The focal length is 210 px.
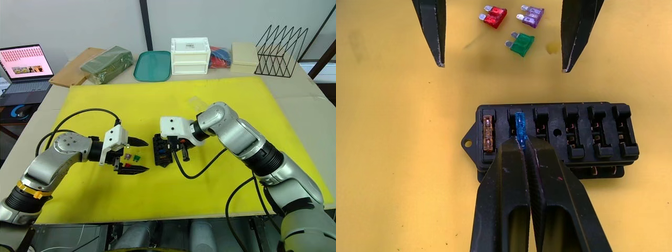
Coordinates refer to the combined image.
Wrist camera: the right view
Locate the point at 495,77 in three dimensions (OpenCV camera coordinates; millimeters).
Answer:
(-6, -36, 153)

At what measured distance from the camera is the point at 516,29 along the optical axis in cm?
16.9

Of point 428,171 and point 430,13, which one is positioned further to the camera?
point 428,171

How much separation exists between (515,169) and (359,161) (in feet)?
0.376

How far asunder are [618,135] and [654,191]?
5.3 centimetres

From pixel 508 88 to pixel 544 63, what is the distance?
0.036m

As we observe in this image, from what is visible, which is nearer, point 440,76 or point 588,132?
point 588,132

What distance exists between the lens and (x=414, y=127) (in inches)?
5.40

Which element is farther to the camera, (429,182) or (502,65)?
(502,65)

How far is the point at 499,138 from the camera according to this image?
0.362ft

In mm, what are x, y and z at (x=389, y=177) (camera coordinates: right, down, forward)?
(-72, 33, 127)

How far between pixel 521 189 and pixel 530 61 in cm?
12.1

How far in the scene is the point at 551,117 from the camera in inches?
4.51

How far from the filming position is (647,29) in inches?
6.97

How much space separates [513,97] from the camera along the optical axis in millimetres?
148

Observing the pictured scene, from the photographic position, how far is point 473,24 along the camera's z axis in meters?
0.167

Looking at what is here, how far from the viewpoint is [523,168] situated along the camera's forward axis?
0.068 m
